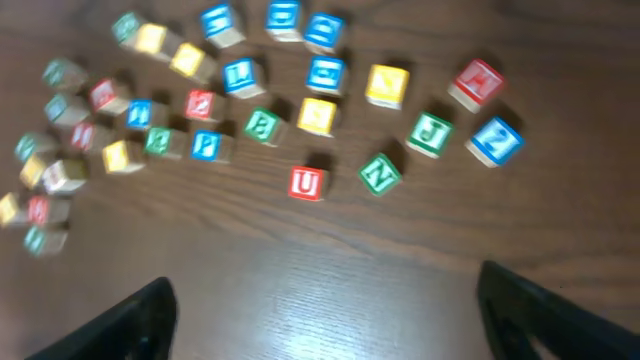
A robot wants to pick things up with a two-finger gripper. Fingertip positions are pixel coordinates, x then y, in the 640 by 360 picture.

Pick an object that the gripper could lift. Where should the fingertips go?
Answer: [[468, 165], [513, 124]]

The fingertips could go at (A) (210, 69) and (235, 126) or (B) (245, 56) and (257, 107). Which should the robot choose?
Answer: B

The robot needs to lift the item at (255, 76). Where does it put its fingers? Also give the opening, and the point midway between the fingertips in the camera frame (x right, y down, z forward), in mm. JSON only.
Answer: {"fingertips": [[220, 74], [280, 90]], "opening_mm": 78, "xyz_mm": [-74, -107, 360]}

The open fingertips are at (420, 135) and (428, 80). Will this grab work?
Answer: No

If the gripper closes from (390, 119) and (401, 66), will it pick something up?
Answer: Yes

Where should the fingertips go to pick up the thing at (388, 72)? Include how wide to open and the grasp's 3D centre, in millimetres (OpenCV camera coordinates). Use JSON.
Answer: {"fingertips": [[363, 86], [415, 97]], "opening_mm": 53, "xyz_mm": [71, -85, 318]}

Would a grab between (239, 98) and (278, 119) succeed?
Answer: No

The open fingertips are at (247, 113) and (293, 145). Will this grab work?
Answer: Yes

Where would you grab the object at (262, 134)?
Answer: [[263, 149], [277, 109]]

